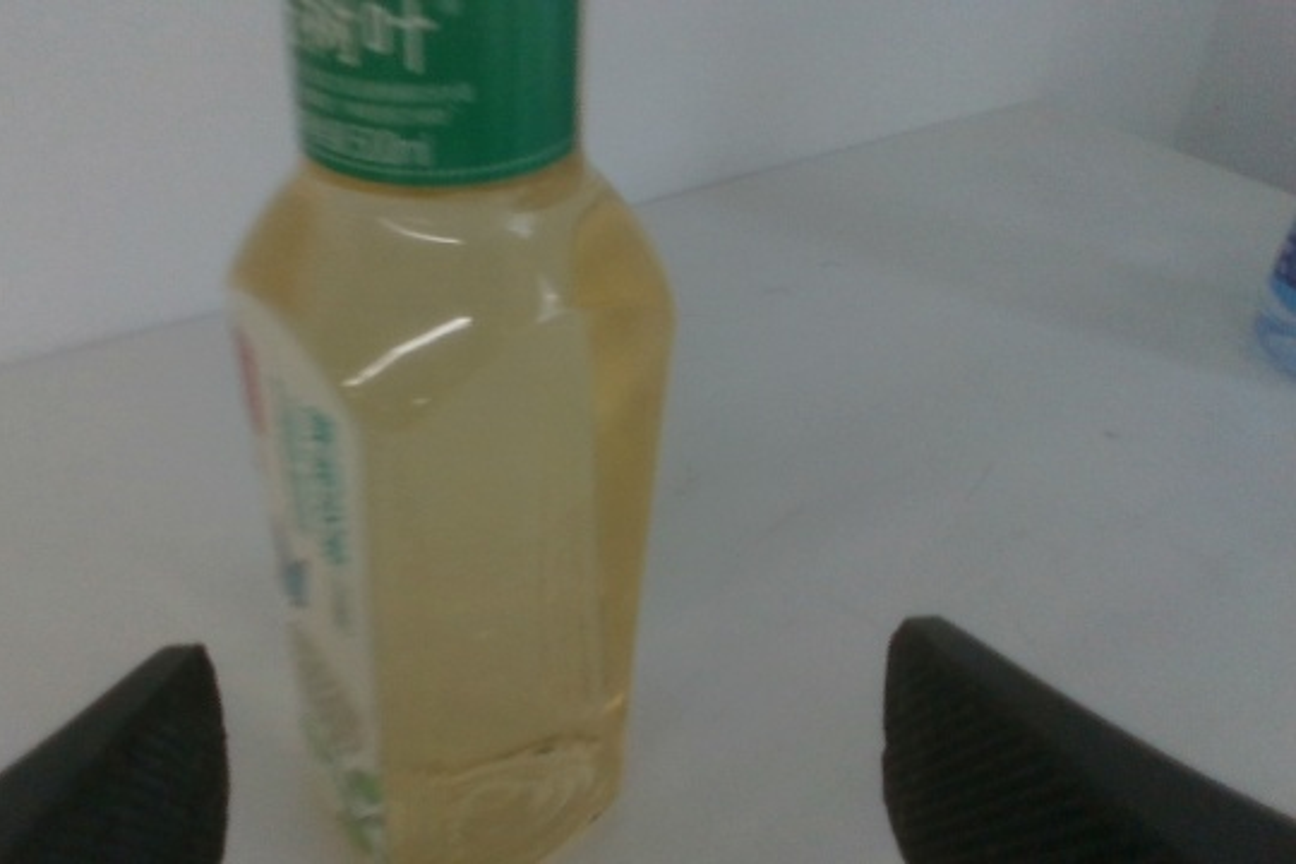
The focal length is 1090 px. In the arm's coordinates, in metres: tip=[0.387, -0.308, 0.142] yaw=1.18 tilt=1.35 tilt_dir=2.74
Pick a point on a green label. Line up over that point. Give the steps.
Green label: at (435, 80)
Going straight down, the gripper lands: below the image
Error right in the image: about -0.021 m
Error up in the image: about 0.116 m
Image right, in the arm's axes = (cos(yaw), sin(yaw)) = (cos(1.18), sin(1.18)) = (0.381, 0.925)
Image up, in the arm's axes = (-sin(yaw), cos(yaw)) = (-0.925, 0.381)
Move = error right * image right + error up * image up = -0.021 * (0.381, 0.925) + 0.116 * (-0.925, 0.381) = (-0.115, 0.025) m
Target = tip + move = (0.387, -0.308) + (-0.115, 0.025) = (0.272, -0.283) m
Distance to move = sqrt((-0.115)^2 + 0.025^2) = 0.118 m
Lined up before moving (within 0.02 m)? 0.118 >= 0.02, so no
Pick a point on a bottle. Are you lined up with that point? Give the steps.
Bottle: at (510, 370)
Going straight down, the gripper lands: below the image
Error right in the image: about -0.006 m
Error up in the image: about 0.086 m
Image right, in the arm's axes = (cos(yaw), sin(yaw)) = (cos(1.18), sin(1.18)) = (0.381, 0.925)
Image up, in the arm's axes = (-sin(yaw), cos(yaw)) = (-0.925, 0.381)
Move = error right * image right + error up * image up = -0.006 * (0.381, 0.925) + 0.086 * (-0.925, 0.381) = (-0.082, 0.027) m
Target = tip + move = (0.387, -0.308) + (-0.082, 0.027) = (0.305, -0.281) m
Distance to move = sqrt((-0.082)^2 + 0.027^2) = 0.086 m
Lined up (within 0.02 m)? 0.086 >= 0.02, so no
